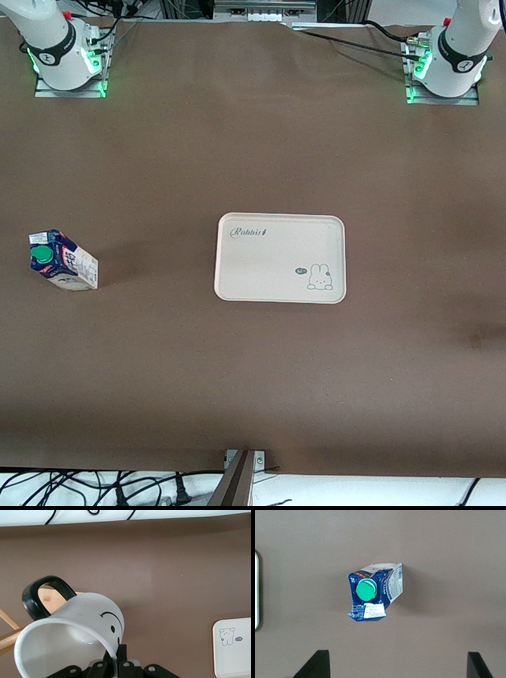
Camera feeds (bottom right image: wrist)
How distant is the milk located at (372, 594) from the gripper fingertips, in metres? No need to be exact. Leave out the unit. 0.21
